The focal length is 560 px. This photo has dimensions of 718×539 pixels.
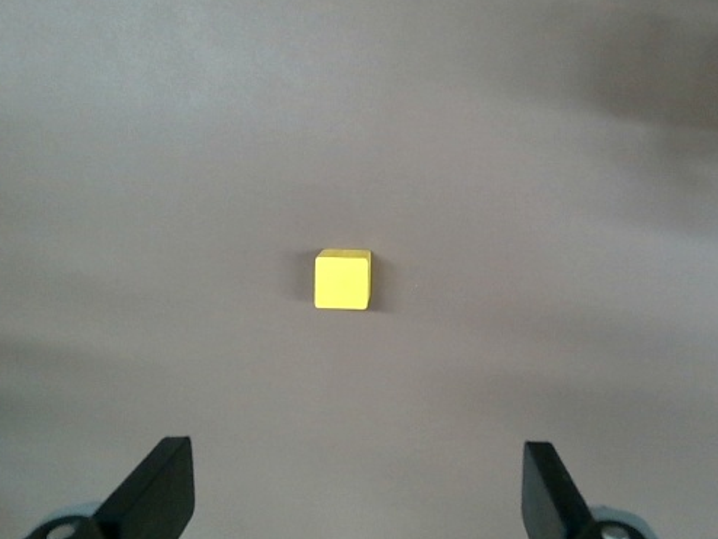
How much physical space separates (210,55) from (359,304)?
0.28 metres

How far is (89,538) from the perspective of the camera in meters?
0.11

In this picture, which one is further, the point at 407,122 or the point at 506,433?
the point at 506,433

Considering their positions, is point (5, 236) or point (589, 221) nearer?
point (589, 221)

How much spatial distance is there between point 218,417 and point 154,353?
0.317 feet

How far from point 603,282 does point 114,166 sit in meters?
0.51

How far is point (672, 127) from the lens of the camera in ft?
1.71

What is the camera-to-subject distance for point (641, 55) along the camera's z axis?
1.674 feet

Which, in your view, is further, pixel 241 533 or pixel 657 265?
pixel 241 533

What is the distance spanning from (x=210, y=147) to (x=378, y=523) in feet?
1.46

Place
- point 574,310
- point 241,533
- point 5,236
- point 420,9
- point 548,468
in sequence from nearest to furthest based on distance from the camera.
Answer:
1. point 548,468
2. point 420,9
3. point 574,310
4. point 5,236
5. point 241,533

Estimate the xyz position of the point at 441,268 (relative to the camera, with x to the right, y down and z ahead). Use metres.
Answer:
(0.084, -0.002, 0.570)

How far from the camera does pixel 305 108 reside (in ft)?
1.80

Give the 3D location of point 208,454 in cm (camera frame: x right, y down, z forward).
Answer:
(-16.3, 20.2, 63.4)

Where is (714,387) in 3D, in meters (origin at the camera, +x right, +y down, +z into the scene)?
(0.375, 0.124, 0.567)

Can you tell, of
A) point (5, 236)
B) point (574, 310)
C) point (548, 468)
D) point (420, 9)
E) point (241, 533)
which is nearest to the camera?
point (548, 468)

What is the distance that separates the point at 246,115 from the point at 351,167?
0.376ft

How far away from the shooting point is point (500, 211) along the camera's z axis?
0.55m

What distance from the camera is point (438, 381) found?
59.4cm

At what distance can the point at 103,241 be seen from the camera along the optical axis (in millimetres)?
596

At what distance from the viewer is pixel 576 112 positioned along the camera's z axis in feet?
1.73

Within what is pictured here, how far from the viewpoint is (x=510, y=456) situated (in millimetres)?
603

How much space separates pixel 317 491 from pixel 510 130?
0.44m
